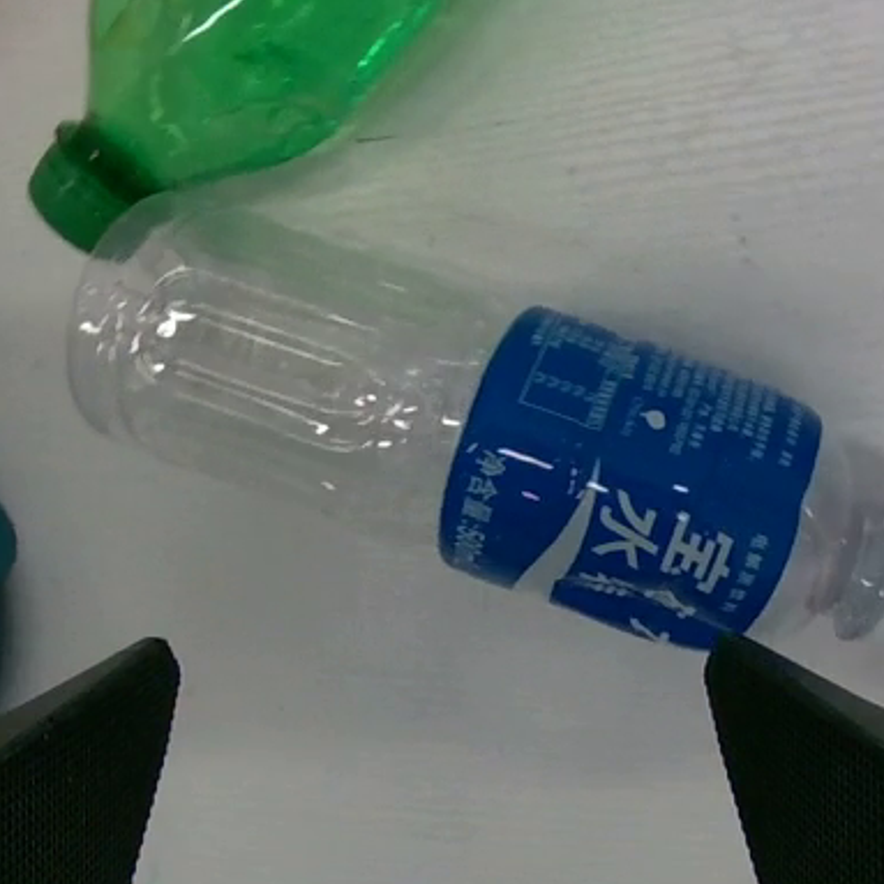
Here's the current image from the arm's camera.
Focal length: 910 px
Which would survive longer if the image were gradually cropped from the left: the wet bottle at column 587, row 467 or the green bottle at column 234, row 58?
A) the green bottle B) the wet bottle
B)
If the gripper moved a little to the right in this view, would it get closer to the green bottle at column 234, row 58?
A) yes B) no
B)
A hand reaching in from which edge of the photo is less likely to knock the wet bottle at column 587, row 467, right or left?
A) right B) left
B)
